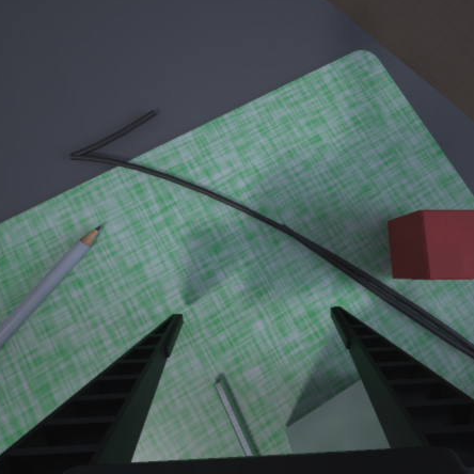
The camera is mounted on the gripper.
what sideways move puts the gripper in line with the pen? 14.6 centimeters to the left.
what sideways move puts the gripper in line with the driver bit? 1.4 centimeters to the left.
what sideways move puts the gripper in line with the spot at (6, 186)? 16.4 centimeters to the left.
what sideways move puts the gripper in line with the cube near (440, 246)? 10.3 centimeters to the right.
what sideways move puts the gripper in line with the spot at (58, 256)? 12.6 centimeters to the left.
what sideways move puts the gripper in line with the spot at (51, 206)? 13.3 centimeters to the left.
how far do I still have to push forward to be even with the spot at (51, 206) 3.5 centimeters.
